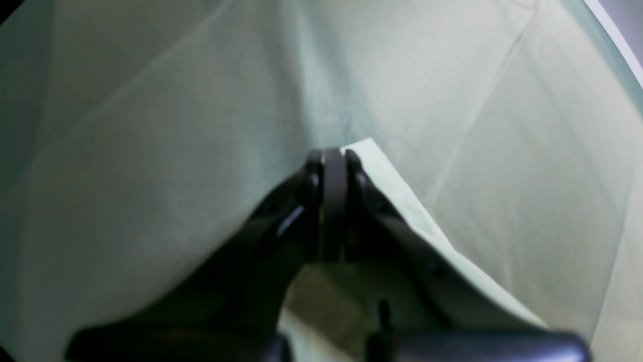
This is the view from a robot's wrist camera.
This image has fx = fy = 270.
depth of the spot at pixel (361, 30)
about 255 mm
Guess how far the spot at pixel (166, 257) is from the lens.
about 175 mm
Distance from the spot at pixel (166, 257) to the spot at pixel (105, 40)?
about 152 mm
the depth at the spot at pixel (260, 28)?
about 222 mm
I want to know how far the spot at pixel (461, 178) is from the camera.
about 258 mm
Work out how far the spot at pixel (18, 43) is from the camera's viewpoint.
about 166 mm
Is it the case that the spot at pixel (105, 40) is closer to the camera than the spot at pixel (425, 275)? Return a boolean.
false
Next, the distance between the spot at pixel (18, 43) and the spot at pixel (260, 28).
about 155 mm
